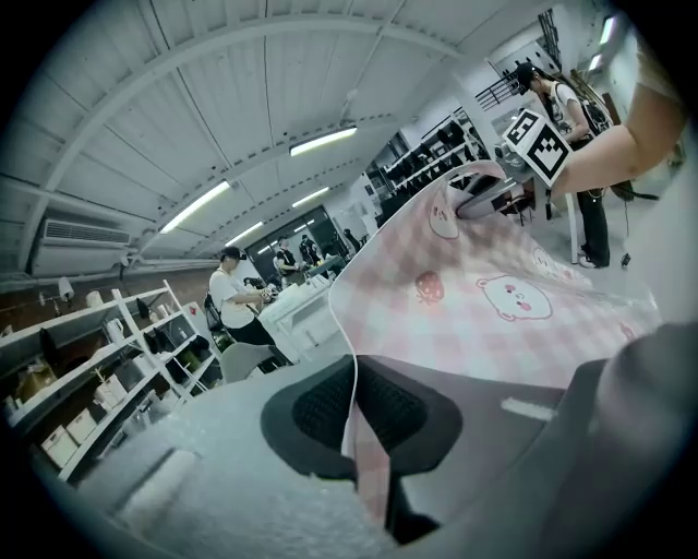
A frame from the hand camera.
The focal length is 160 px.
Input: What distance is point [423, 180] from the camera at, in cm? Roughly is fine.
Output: 282 cm
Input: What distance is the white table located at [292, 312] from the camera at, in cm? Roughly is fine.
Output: 130 cm
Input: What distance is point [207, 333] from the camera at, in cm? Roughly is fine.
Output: 219 cm
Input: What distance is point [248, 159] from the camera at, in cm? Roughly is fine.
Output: 203 cm
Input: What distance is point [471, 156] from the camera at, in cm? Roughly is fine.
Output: 176 cm
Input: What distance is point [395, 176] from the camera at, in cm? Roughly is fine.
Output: 331 cm
